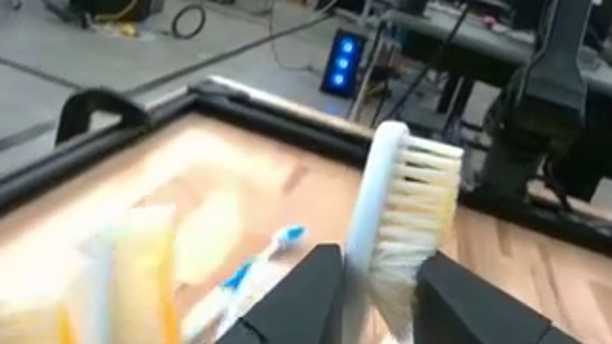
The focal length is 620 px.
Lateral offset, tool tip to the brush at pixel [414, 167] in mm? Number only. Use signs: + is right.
7

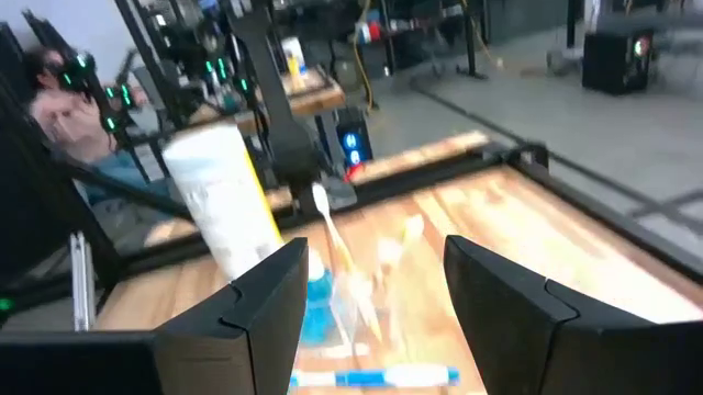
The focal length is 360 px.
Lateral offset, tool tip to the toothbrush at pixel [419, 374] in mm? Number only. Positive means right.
55

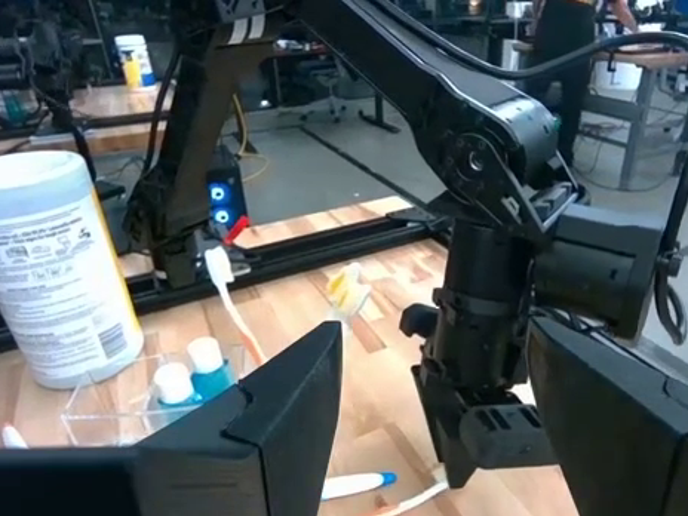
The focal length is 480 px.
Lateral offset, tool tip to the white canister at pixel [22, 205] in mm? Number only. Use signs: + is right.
-319

